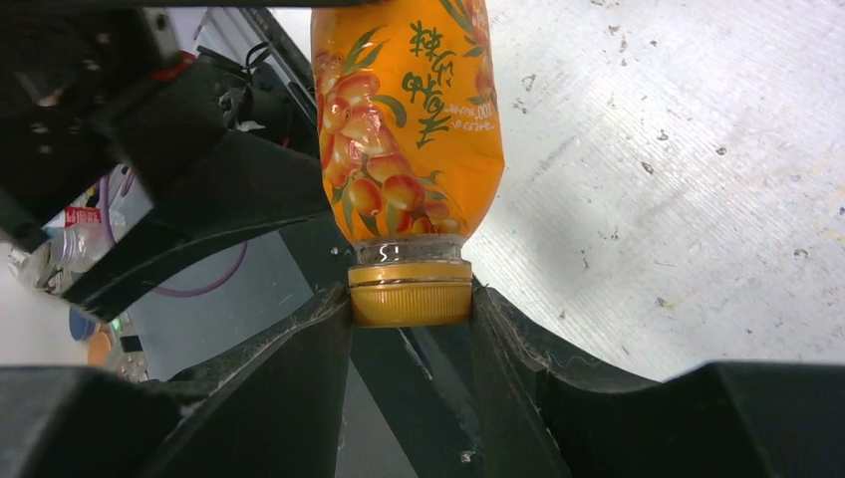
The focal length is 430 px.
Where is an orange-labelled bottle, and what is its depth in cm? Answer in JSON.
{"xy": [409, 119], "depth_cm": 12.1}
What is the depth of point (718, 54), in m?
0.29
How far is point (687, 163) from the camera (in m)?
0.29
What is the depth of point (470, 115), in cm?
12.9
